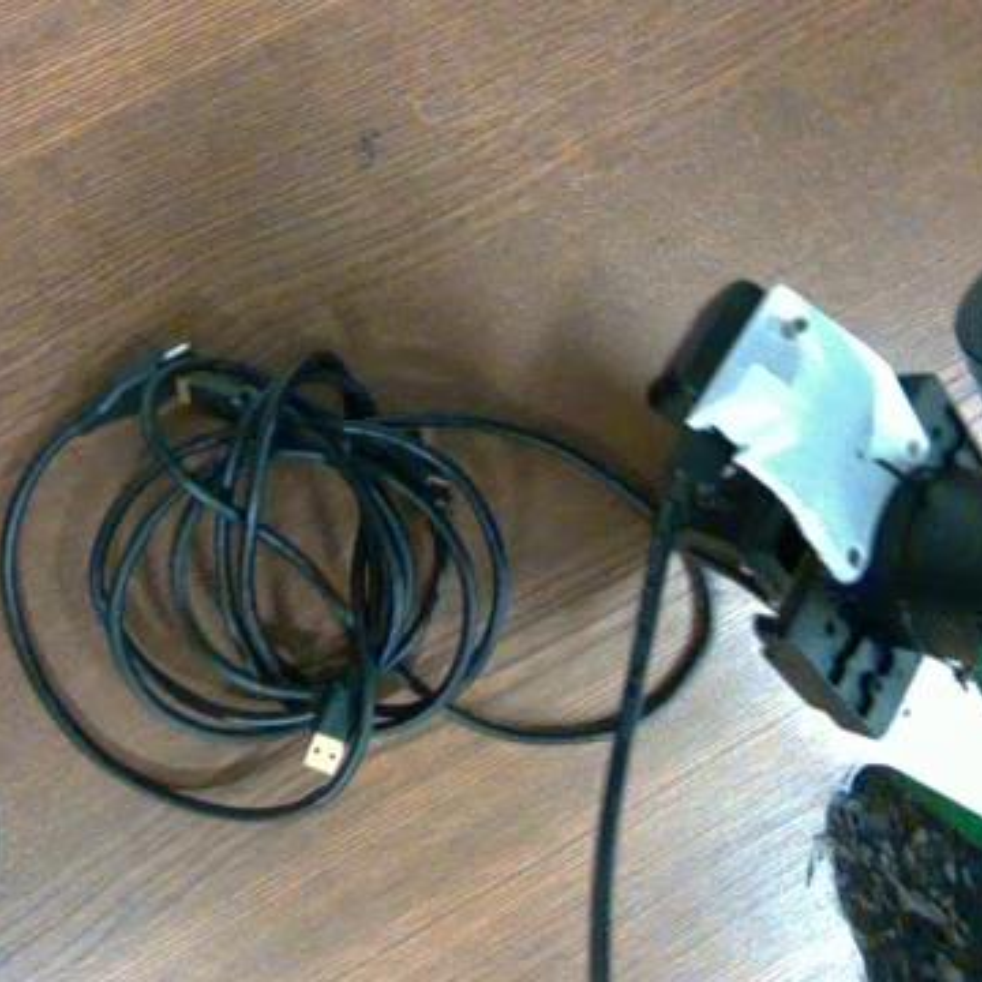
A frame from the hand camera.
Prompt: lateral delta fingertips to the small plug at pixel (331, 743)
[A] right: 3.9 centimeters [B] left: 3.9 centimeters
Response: B

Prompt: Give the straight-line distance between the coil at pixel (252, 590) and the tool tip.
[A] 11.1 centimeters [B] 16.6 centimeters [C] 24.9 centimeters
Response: C

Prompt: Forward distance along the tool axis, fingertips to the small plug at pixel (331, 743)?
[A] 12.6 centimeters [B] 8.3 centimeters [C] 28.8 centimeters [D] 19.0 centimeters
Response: D

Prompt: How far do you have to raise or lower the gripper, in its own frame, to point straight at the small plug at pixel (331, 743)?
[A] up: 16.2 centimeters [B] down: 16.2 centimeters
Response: B

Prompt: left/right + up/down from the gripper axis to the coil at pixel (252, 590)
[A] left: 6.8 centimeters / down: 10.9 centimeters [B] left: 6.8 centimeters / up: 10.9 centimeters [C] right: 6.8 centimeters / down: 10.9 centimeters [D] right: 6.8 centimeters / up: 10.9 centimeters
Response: A

